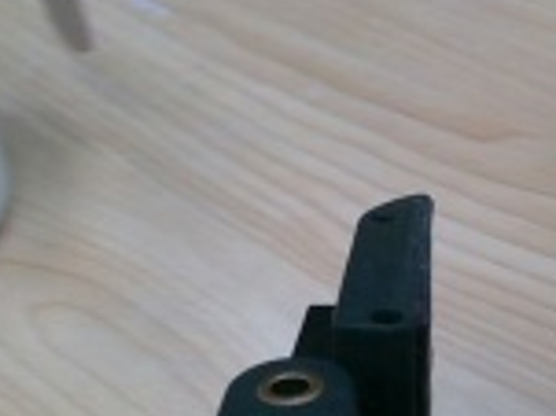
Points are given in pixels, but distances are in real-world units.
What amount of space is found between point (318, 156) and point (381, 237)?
0.135m

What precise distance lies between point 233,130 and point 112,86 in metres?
0.044

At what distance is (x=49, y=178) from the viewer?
226 millimetres

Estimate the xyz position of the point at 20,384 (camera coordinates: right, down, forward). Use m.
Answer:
(-0.051, 0.036, 0.176)

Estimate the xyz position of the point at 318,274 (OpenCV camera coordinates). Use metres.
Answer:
(0.010, 0.016, 0.194)

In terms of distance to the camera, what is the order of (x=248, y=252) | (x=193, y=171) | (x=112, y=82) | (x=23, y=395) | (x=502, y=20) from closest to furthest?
1. (x=23, y=395)
2. (x=248, y=252)
3. (x=193, y=171)
4. (x=112, y=82)
5. (x=502, y=20)

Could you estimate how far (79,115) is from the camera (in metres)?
0.248

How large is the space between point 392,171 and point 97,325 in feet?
0.284

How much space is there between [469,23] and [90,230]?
150mm

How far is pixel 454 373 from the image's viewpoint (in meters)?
0.169

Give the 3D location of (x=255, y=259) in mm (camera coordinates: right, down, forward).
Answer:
(-4, 13, 199)

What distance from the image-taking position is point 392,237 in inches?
3.69

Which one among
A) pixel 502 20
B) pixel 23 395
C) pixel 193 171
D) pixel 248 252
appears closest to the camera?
pixel 23 395

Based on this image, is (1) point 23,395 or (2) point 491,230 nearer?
(1) point 23,395

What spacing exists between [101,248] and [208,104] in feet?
0.206

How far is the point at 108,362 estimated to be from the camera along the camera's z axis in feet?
0.587

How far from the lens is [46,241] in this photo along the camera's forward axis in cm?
20.9

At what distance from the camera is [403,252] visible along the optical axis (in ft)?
0.294

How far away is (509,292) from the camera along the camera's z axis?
184 millimetres

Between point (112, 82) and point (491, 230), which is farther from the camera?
point (112, 82)

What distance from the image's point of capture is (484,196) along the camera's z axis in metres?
0.210

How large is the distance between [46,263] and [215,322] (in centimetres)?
4.5

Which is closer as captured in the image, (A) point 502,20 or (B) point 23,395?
(B) point 23,395
